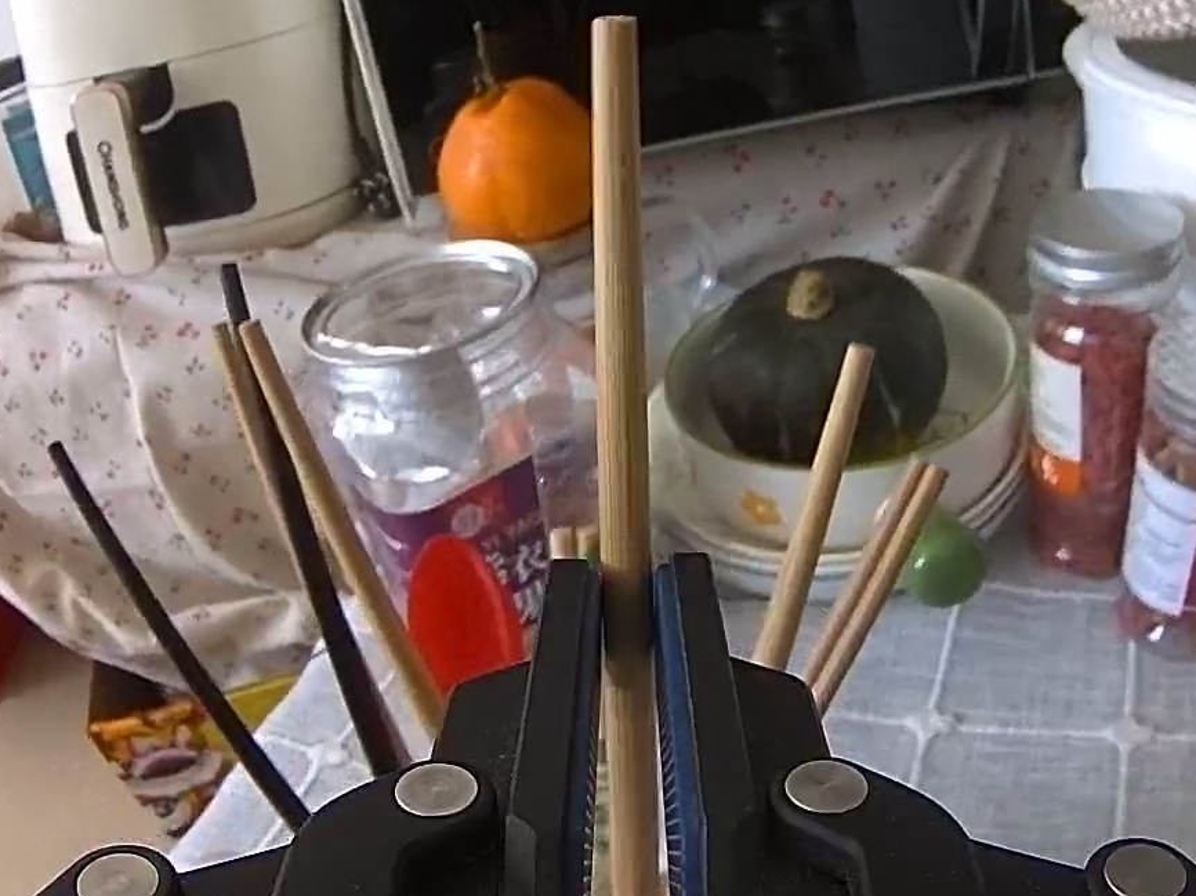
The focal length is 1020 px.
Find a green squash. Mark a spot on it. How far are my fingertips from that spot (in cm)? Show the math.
Where the fingertips would meet: pixel (634, 589), depth ≈ 12.9 cm
Green squash: pixel (776, 348), depth ≈ 39.7 cm
Ahead = object depth − fingertip depth = 39.7 − 12.9 = 26.8 cm
Right of the fingertips ≈ 5.8 cm
Down from the fingertips ≈ -2.1 cm
Straight-line distance = √(ahead² + right² + down²) = √(26.8² + 5.8² + (-2.1)²) = 27.5 cm
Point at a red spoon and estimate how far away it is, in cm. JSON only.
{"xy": [463, 617], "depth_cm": 21.0}
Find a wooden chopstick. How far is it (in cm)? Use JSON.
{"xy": [616, 87], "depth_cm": 13.9}
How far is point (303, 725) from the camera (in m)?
0.39
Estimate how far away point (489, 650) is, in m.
0.21
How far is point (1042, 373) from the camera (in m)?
0.36
